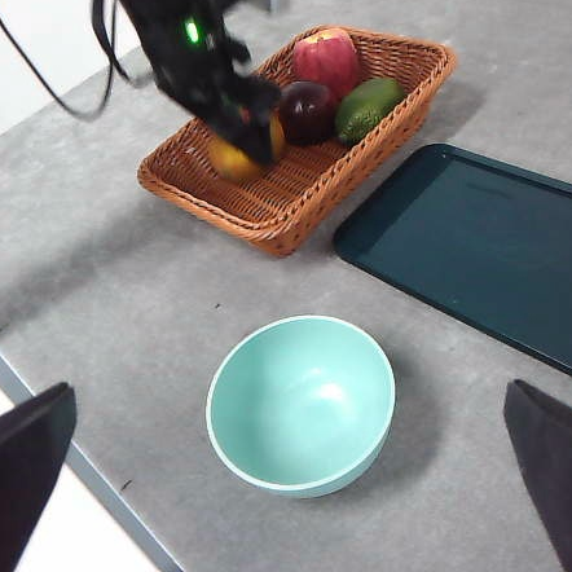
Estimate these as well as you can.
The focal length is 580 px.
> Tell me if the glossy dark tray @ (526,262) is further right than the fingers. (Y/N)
Y
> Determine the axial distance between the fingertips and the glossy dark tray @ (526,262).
31.6 cm
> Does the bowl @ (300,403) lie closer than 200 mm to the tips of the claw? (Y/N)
N
